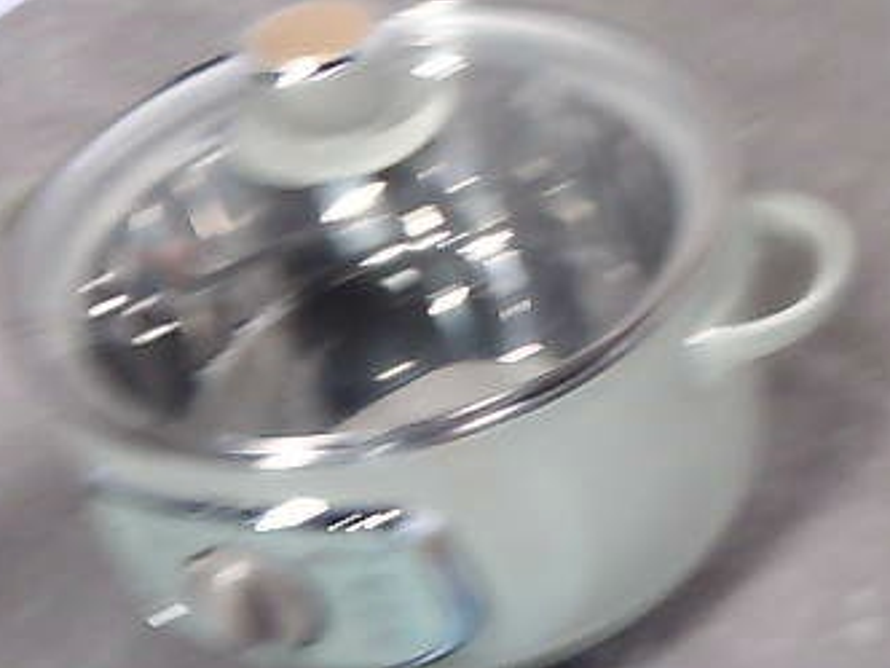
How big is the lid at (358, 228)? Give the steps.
Real span ≈ 22.9 cm
Edges: (35, 369), (689, 85)
Span in pixels = √((689 - 35)² + (369 - 85)²) = 713 px
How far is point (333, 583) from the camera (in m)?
0.347
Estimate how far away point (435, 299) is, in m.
0.506
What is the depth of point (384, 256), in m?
0.498
